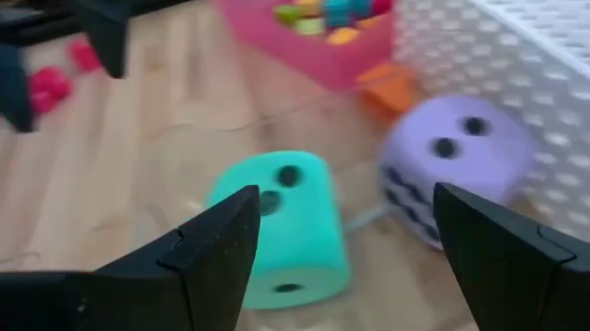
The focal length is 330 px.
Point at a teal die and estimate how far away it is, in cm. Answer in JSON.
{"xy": [289, 224], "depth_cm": 19.0}
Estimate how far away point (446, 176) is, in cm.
19.7
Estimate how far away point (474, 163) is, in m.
0.198
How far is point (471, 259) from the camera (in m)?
0.086
